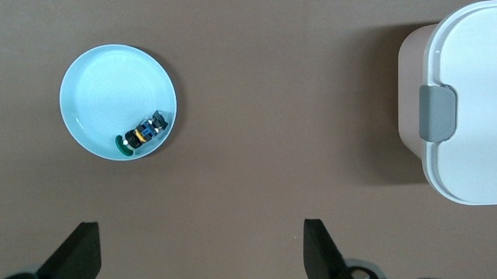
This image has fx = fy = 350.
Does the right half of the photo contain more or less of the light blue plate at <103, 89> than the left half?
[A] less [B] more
[A] less
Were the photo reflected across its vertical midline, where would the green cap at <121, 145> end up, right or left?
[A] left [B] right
[B] right
